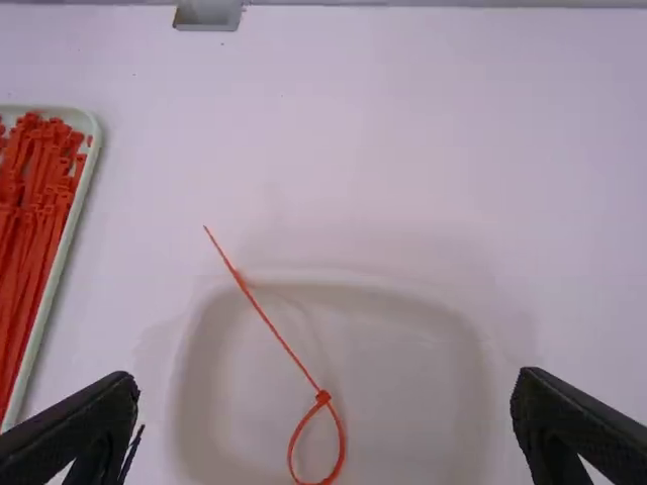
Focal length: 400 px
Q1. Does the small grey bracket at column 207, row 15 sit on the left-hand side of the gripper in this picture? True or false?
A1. True.

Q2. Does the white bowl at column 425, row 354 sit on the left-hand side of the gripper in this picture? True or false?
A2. False.

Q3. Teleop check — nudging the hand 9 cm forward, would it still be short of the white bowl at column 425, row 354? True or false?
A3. True.

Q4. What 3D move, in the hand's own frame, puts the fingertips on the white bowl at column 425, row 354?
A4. Right by 6.4 cm, down by 10.3 cm, forward by 13.2 cm.

